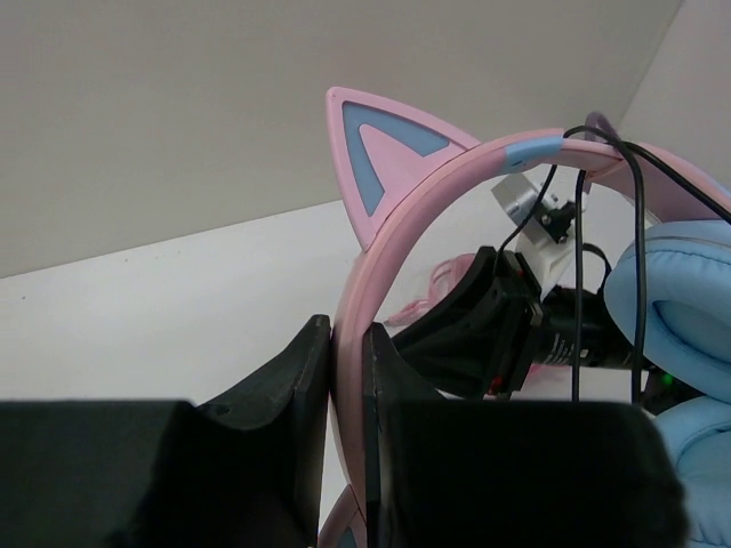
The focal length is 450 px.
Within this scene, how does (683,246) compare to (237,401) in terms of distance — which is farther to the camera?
(683,246)

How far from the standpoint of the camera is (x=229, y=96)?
597mm

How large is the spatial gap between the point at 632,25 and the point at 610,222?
0.323m

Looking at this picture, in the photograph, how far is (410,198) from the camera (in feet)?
0.445

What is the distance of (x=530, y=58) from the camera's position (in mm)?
717

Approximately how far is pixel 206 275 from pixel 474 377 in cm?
50.3

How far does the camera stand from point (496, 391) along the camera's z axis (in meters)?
0.334

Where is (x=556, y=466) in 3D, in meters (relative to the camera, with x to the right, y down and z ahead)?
(0.013, 0.013, 0.031)

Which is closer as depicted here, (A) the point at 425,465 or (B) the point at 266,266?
(A) the point at 425,465

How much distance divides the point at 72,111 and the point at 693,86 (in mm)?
953

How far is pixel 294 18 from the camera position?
1.799 ft

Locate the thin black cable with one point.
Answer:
(580, 228)

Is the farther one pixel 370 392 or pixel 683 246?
pixel 683 246

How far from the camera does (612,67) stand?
2.596 feet

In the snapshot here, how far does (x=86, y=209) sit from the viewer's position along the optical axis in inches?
25.81

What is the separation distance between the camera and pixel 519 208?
283 millimetres

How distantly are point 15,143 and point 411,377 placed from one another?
0.666 m

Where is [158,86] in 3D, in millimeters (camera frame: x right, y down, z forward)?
(-259, -240, 556)
